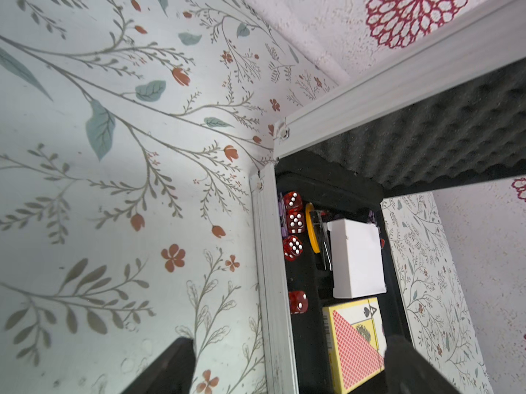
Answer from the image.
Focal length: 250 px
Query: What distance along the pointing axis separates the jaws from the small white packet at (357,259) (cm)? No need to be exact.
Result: Roughly 14 cm.
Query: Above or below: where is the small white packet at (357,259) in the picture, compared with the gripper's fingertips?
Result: Above.
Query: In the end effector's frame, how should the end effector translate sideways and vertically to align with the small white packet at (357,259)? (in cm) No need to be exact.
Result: 6 cm to the right, then 6 cm down.
